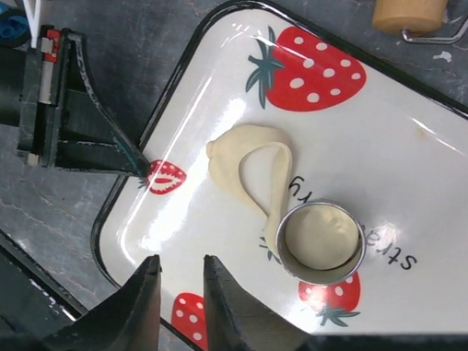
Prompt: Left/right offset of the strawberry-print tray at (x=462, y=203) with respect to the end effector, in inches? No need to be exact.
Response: right by 8 inches

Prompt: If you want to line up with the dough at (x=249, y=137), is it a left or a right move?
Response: right

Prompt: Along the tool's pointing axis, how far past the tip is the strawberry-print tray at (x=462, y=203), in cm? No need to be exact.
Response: 10 centimeters

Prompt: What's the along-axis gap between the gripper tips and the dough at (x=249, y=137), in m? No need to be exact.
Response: 0.17 meters

